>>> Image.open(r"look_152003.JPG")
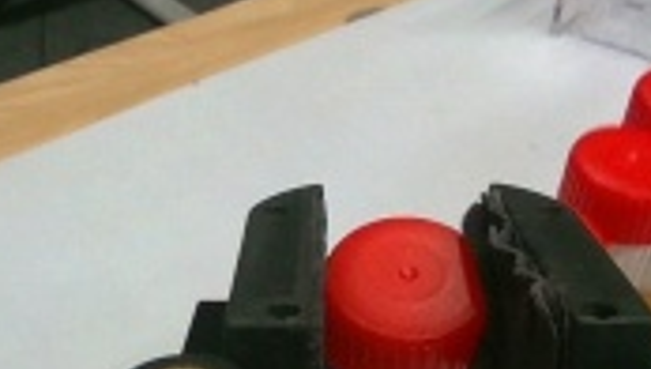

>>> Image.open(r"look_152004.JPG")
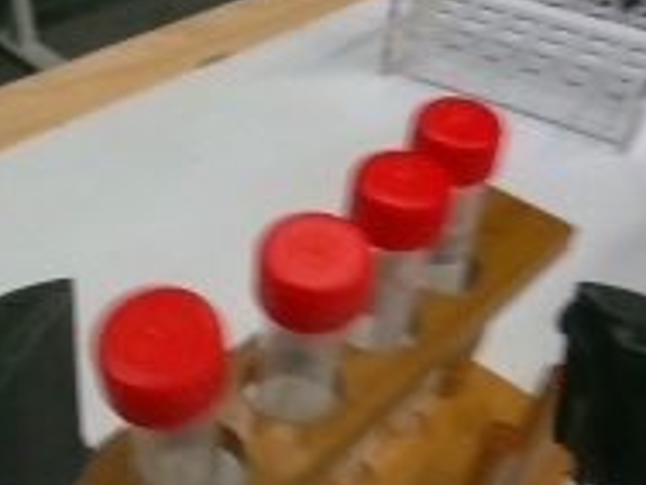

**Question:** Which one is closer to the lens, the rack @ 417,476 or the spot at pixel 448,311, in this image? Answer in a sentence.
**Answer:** For the rack @ 417,476 versus the spot at pixel 448,311, closer to the camera is the spot at pixel 448,311.

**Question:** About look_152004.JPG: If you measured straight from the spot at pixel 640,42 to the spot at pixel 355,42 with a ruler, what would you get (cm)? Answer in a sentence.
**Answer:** A string stretched from the spot at pixel 640,42 to the spot at pixel 355,42 would measure 18.5 centimeters.

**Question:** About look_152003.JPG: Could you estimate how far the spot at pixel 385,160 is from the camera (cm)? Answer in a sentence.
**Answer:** The distance between the lens and the spot at pixel 385,160 is 36.4 centimeters.

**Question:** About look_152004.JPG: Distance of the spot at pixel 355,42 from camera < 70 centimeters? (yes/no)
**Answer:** Yes.

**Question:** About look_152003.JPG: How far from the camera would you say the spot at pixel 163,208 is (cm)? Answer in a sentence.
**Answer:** The spot at pixel 163,208 appears at a camera distance of 33.2 centimeters.

